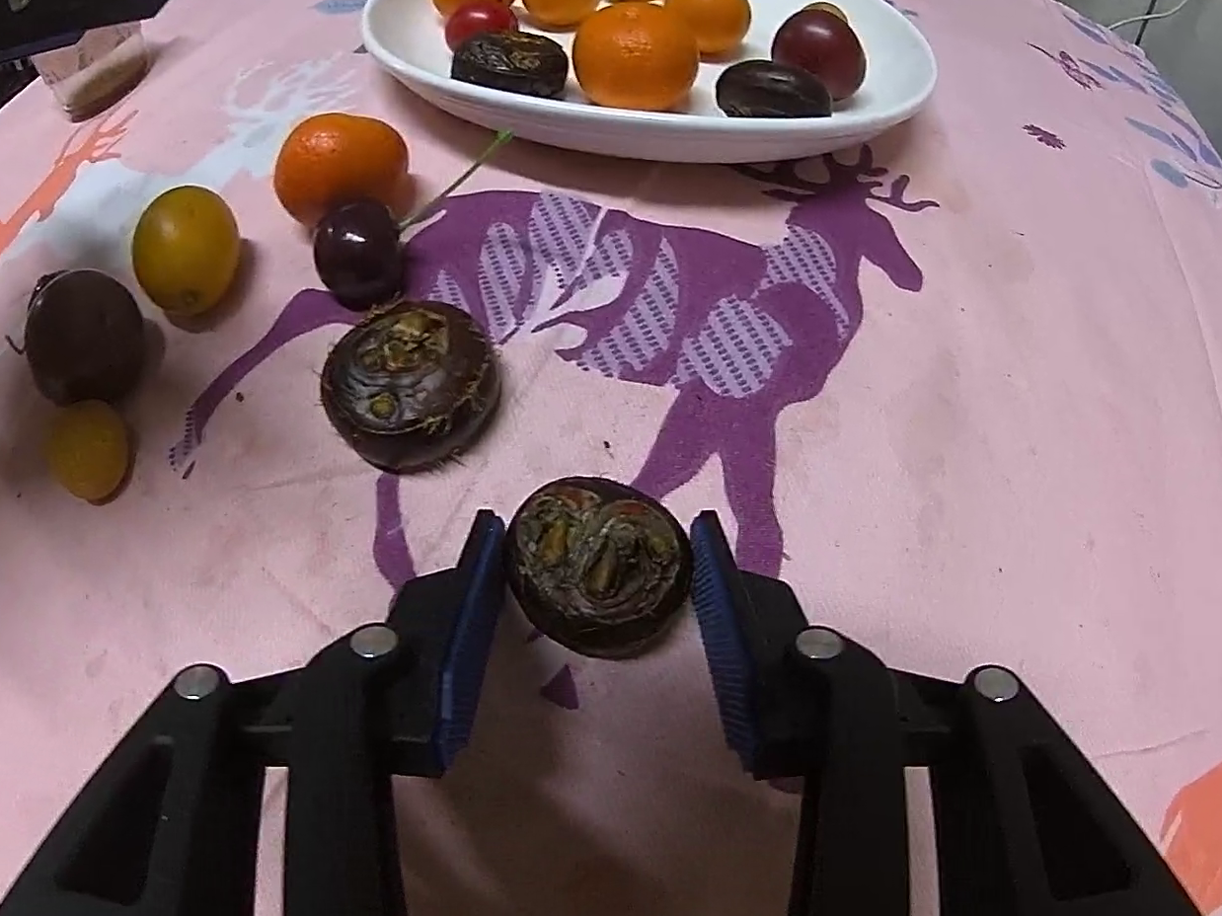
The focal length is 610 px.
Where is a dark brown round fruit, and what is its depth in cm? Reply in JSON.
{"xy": [597, 560], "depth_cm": 10.7}
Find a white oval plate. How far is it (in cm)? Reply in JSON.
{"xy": [400, 26], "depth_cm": 23.4}
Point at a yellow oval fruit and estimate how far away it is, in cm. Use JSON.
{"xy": [88, 440], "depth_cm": 11.5}
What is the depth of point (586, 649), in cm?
10.9
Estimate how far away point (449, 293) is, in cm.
16.7
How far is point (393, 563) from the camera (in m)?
0.12
